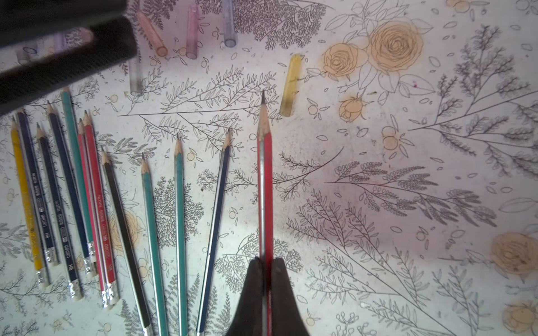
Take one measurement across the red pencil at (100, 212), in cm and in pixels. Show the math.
Physical size ≈ 18.3 cm
Edge pixels: (85, 112), (114, 303)
Size in the image = √((114 − 85)² + (303 − 112)²) = 193 px
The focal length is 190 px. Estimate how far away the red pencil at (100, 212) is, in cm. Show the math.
Depth = focal length × physical size ÷ size in the image = 190 × 18.3 ÷ 193 = 18.0 cm
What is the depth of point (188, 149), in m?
0.18
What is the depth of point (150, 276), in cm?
18.1
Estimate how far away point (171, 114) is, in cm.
18.4
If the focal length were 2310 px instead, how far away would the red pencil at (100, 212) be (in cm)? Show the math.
Depth = focal length × physical size ÷ size in the image = 2310 × 18.3 ÷ 193 = 219.0 cm
